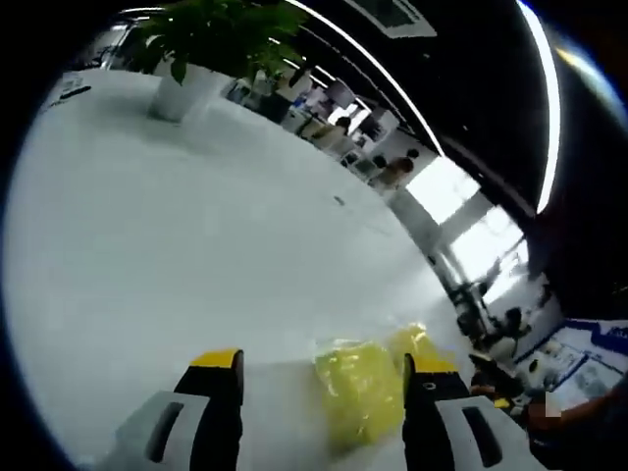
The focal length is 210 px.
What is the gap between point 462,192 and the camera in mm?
4098

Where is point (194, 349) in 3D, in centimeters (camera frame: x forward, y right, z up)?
(11.2, -8.9, -6.3)

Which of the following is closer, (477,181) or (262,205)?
(262,205)

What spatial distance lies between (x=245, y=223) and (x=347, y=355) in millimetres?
185

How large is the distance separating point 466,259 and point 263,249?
491.8 cm

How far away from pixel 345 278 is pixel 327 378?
18.7cm

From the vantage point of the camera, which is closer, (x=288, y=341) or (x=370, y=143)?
(x=288, y=341)

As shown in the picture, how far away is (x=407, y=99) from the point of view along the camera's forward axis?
3.129m

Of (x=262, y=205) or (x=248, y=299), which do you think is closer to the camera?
(x=248, y=299)

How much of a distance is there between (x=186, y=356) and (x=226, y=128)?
50.7cm

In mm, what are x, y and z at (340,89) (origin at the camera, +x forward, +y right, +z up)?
(2397, 250, 2538)

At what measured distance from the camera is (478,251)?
3745 millimetres

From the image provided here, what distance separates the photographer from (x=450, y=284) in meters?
2.028

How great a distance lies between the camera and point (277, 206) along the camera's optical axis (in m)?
0.314

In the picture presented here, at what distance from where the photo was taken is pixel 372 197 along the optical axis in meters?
1.002

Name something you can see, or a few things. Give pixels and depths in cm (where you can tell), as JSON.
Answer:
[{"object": "round sample", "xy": [412, 339], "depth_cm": 25.4}, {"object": "plant", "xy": [201, 49]}, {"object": "block", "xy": [358, 392], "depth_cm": 13.0}]

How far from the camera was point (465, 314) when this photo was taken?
777mm

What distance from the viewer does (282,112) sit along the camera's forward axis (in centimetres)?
211.9
